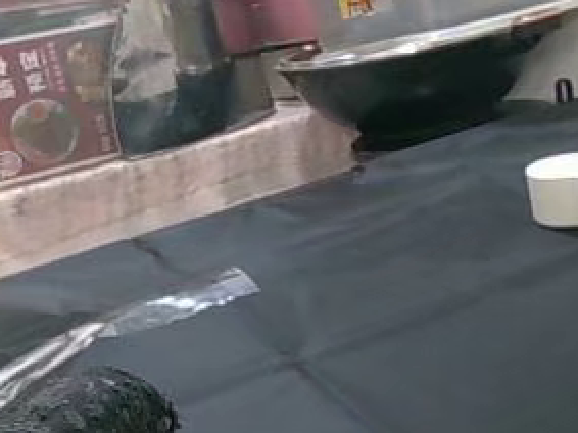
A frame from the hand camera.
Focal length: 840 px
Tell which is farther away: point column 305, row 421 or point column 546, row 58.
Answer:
point column 546, row 58
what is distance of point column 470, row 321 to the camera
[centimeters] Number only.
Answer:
41.2
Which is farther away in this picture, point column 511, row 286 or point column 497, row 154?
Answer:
point column 497, row 154
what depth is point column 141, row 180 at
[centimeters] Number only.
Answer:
122.2
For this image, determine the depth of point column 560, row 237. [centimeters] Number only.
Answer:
49.8
